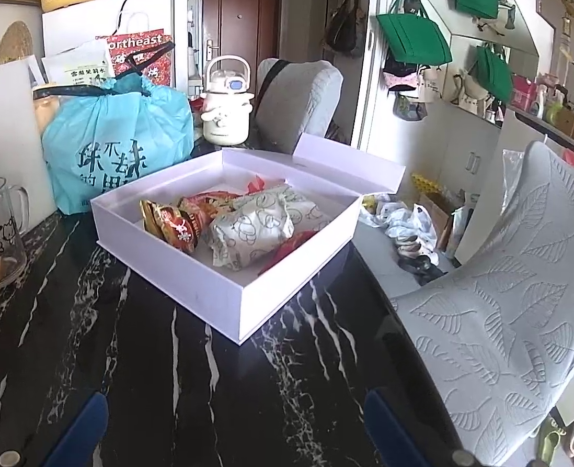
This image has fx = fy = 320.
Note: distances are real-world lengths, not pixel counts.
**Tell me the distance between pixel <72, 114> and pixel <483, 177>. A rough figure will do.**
218 centimetres

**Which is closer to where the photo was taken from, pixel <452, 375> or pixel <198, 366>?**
pixel <198, 366>

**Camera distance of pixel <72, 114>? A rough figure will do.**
33 centimetres

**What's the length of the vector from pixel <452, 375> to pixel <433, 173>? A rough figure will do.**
207 centimetres

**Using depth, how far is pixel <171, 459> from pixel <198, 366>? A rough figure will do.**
8 centimetres

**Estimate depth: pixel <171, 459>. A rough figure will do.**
16 centimetres

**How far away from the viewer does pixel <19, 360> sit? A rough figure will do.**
19 centimetres

